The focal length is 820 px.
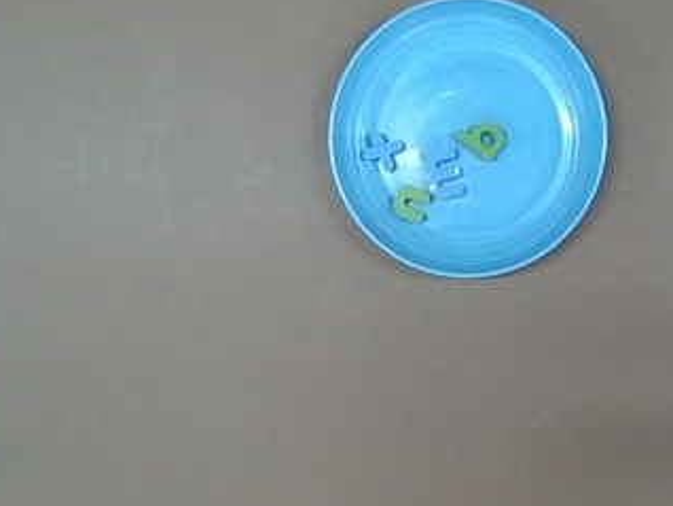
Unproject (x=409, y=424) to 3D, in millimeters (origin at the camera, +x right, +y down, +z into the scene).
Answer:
(57, 133, 626)

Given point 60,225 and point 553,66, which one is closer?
point 553,66

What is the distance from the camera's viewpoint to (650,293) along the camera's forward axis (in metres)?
0.59

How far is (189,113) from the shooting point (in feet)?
2.12

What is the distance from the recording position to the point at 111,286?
0.66 metres

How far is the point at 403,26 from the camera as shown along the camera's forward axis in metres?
0.60

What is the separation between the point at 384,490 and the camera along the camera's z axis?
63.0 cm

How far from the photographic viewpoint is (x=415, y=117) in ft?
2.02

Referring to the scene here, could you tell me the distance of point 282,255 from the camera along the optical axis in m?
0.64

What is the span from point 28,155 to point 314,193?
21.8 cm

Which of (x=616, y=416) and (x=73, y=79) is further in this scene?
(x=73, y=79)

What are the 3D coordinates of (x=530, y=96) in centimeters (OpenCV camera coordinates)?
(14.2, -11.4, 59.8)

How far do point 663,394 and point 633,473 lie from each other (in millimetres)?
66

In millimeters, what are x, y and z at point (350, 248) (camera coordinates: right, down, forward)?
(12, -2, 629)

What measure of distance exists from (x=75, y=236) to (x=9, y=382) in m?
0.13

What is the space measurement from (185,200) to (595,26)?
1.087 ft

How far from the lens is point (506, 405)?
0.61 metres

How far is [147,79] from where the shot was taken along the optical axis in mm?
649

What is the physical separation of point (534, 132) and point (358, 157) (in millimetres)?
130

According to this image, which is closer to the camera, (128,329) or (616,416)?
(616,416)

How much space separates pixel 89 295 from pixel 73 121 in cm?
13.1
